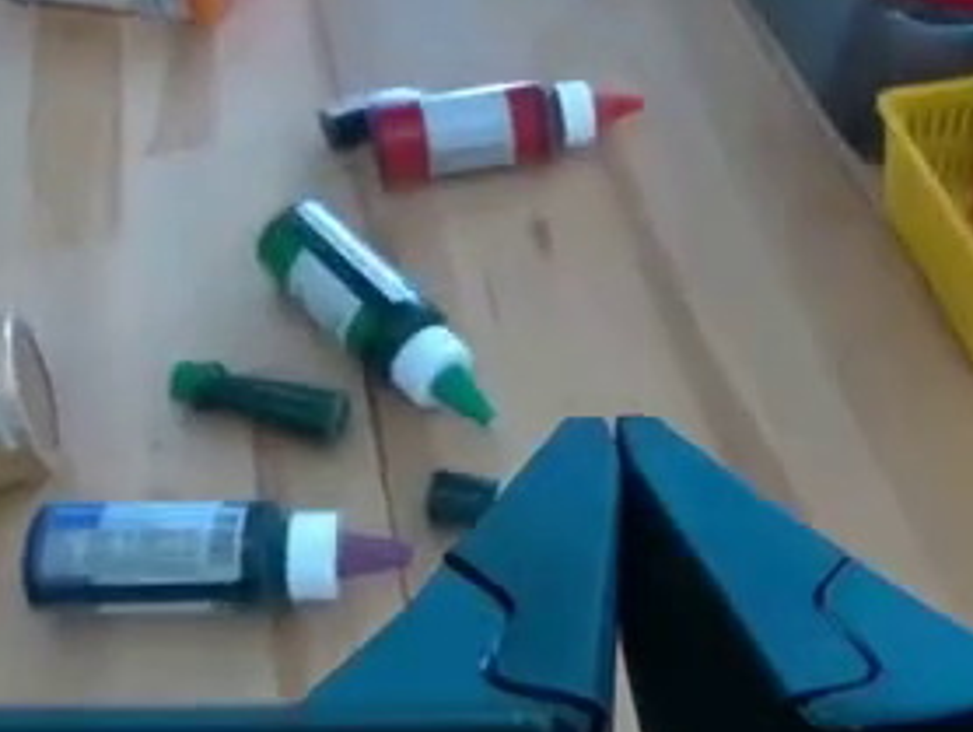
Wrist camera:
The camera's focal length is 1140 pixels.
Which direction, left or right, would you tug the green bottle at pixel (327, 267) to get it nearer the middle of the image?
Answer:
right
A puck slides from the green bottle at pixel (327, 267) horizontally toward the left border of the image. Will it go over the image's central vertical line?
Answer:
no
